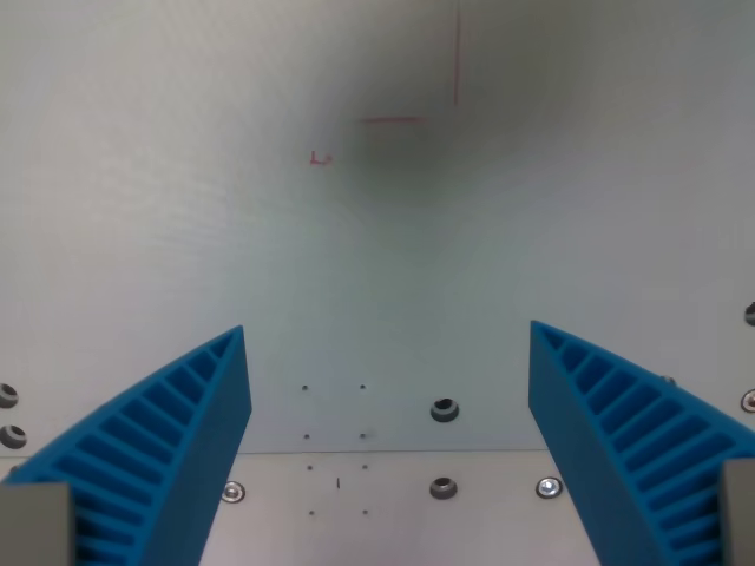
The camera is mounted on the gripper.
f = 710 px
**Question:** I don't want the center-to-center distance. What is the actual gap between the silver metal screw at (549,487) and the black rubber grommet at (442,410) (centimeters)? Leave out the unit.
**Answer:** 7.6

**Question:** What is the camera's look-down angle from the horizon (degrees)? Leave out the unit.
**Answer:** 67

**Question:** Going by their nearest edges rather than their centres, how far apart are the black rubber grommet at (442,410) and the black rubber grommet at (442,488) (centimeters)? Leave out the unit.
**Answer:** 4.2

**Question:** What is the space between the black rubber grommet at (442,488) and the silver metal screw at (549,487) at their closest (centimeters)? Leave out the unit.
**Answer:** 5.4

